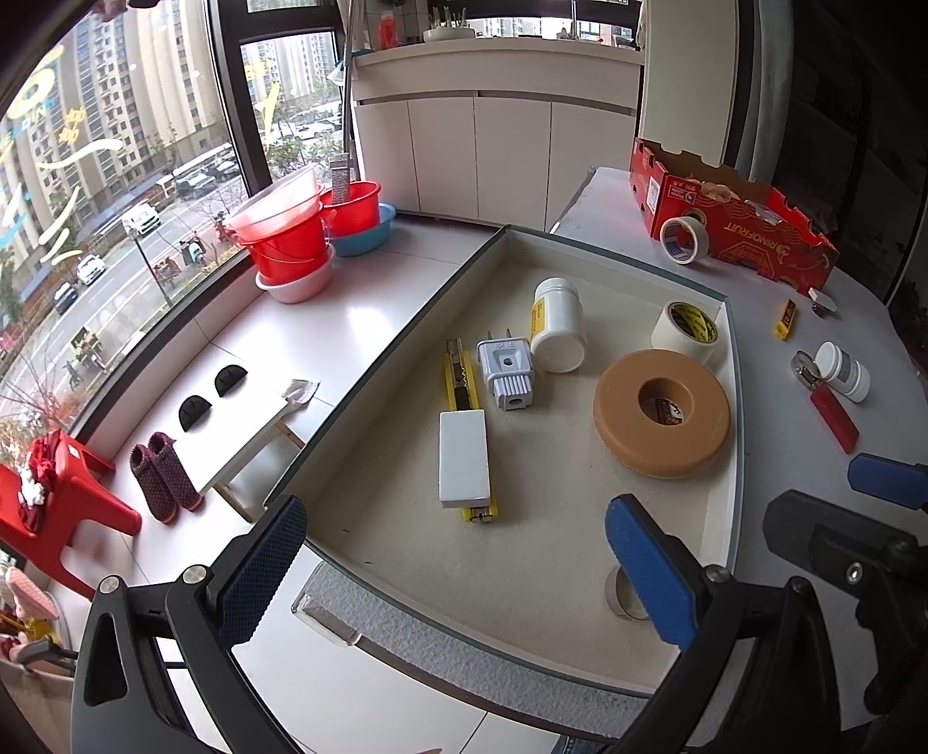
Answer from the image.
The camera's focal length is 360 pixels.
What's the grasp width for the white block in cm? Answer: 2.3 cm.
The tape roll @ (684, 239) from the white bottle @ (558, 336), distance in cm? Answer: 30.0 cm.
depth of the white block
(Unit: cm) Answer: 17.6 cm.
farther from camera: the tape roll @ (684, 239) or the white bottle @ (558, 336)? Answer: The tape roll.
